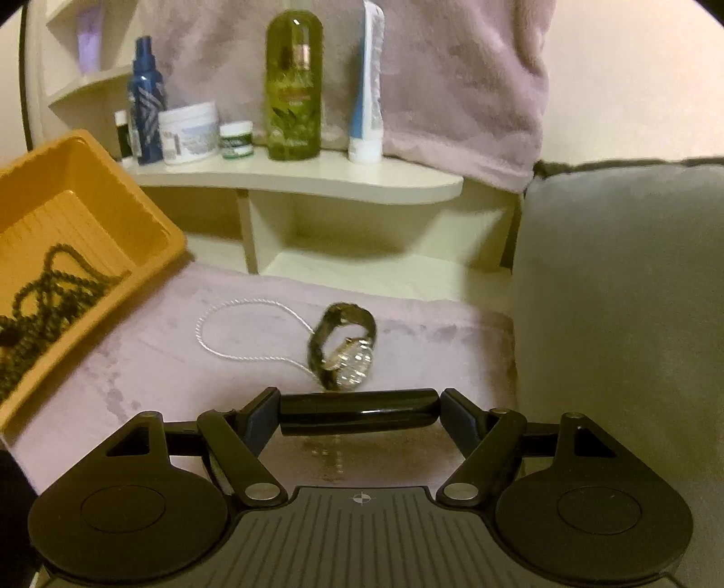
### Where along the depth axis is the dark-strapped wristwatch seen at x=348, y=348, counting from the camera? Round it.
20 cm

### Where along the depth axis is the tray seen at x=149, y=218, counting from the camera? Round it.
27 cm

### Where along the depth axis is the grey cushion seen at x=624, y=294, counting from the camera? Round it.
11 cm

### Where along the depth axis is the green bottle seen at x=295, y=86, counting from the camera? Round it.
22 cm

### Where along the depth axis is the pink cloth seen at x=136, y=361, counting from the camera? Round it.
21 cm

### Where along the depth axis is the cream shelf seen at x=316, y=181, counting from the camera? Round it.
23 cm

